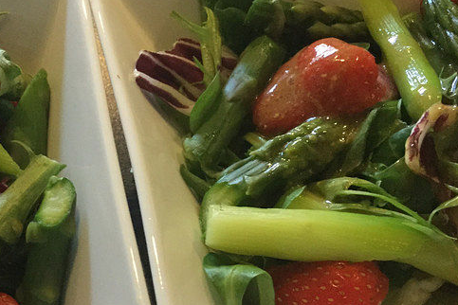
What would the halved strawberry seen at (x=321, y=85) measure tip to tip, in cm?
Roughly 4.1 centimeters

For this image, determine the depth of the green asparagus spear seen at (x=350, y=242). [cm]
Roughly 23.2 centimeters

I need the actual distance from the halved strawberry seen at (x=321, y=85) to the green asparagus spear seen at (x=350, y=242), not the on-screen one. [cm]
Roughly 5.1 centimeters

